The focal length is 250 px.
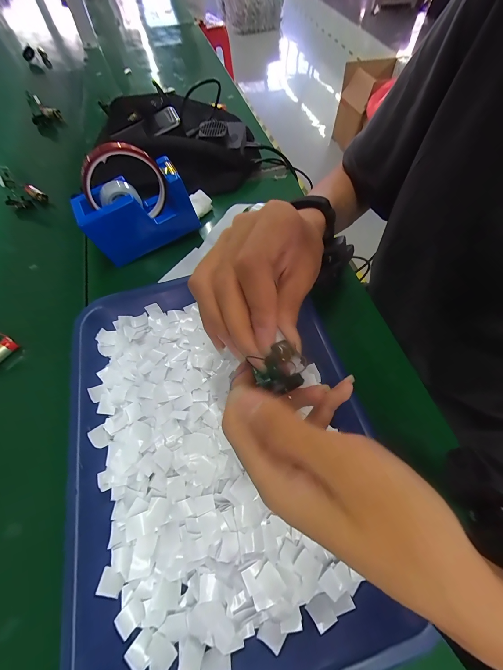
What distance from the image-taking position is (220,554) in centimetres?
18.6

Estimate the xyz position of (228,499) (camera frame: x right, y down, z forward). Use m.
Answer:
(-0.019, 0.131, 0.198)

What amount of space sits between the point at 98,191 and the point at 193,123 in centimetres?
22.9

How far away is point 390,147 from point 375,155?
0.019 meters

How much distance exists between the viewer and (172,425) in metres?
0.229

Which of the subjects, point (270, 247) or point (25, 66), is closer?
point (270, 247)

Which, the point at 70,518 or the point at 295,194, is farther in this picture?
the point at 295,194

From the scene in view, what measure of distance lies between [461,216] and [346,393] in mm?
175

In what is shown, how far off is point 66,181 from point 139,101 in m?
0.459

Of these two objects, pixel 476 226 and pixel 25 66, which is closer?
pixel 476 226

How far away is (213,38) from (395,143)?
248.4 centimetres

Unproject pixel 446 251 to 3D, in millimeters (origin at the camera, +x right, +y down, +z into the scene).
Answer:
(171, -73, 218)

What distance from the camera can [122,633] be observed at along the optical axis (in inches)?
6.98

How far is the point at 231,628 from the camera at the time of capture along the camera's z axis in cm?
17.5

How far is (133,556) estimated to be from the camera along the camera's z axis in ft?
0.630

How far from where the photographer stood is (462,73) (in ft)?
0.556

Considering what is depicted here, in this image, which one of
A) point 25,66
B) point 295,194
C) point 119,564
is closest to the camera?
point 119,564

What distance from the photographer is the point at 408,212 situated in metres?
0.238

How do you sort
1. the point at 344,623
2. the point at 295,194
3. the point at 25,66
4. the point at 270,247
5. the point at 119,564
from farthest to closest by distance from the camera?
1. the point at 25,66
2. the point at 295,194
3. the point at 119,564
4. the point at 344,623
5. the point at 270,247

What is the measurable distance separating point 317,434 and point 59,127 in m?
0.744

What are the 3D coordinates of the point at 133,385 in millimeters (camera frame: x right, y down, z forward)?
(-120, 52, 253)

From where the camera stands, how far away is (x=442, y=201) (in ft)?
0.686

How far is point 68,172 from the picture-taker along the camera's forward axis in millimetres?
652
